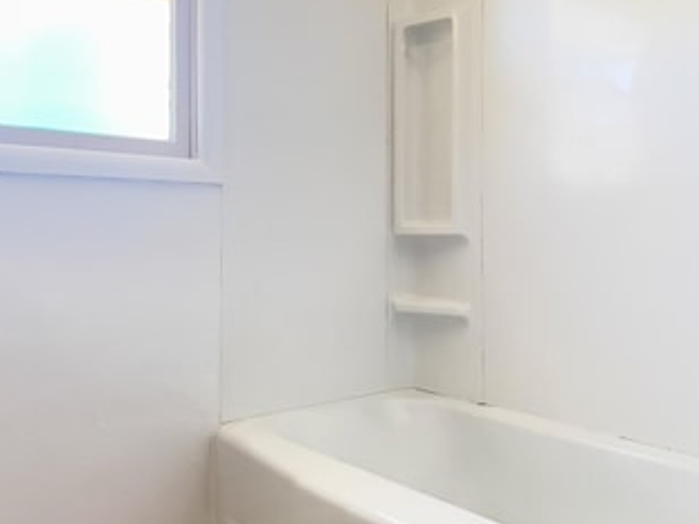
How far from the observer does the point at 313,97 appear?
7.44 feet

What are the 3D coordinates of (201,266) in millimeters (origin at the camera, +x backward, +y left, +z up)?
(-2057, 445, -11)

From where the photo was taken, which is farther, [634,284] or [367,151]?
[367,151]

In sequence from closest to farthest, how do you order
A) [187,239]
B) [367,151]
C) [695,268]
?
[695,268] → [187,239] → [367,151]

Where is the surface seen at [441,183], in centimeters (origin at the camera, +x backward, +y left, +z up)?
(-240, -34, 29)

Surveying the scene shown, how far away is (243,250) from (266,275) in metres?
0.12

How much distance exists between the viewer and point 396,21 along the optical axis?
95.5 inches

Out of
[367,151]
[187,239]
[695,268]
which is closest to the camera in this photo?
[695,268]

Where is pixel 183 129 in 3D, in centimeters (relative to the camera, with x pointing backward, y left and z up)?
(-205, 50, 41)

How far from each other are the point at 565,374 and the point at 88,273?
4.60 ft

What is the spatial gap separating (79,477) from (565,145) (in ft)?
5.45

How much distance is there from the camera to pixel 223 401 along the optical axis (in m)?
2.12

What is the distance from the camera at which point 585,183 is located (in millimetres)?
1929

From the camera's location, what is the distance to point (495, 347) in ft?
7.27

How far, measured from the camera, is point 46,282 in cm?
180

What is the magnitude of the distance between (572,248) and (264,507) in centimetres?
114

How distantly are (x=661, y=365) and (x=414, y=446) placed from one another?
871 mm

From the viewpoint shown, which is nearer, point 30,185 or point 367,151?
point 30,185

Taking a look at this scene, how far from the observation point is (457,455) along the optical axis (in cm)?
222

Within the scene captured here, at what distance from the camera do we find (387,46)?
2437 mm

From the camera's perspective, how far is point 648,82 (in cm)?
176

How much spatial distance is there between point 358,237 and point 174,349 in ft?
2.48
